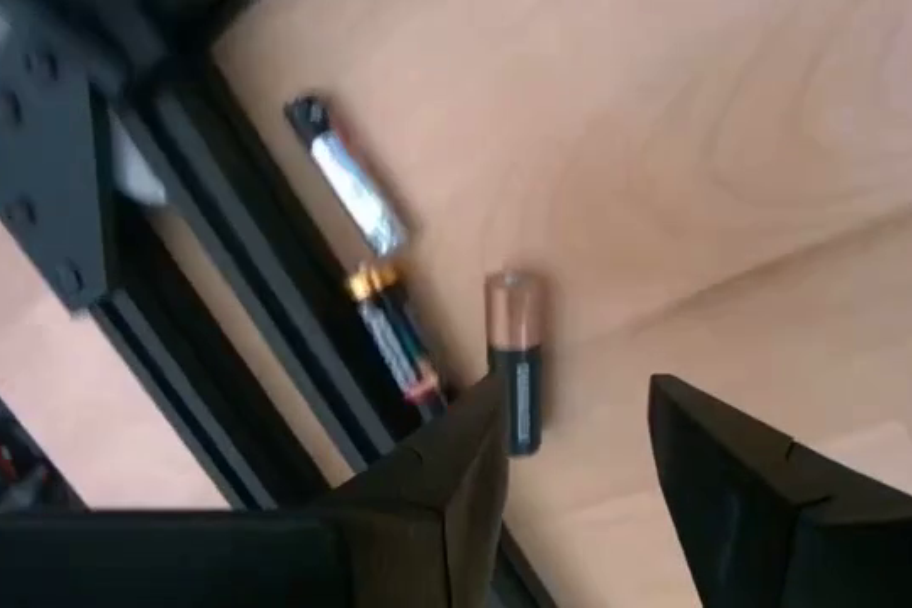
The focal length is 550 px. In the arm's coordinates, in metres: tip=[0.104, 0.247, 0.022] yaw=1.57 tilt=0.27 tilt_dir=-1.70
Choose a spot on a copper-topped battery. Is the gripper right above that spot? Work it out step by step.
Copper-topped battery: at (512, 287)
Where the gripper would land: (607, 345)
Offset right in the image ≈ -0.021 m
Offset up in the image ≈ 0.016 m
Image right, in the arm's axes = (cos(yaw), sin(yaw)) = (cos(1.57), sin(1.57)) = (0.001, 1.000)
Image up, in the arm's axes = (-sin(yaw), cos(yaw)) = (-1.000, 0.001)
Move = offset right · image right + offset up · image up = -0.021 · (0.001, 1.000) + 0.016 · (-1.000, 0.001) = (-0.016, -0.021) m
Target = tip + move = (0.104, 0.247) + (-0.016, -0.021) = (0.088, 0.226) m
Length of the move = √((-0.016)² + (-0.021)²) = 0.026 m
Lined up (within 0.02 m)? 0.026 ≥ 0.02, so no
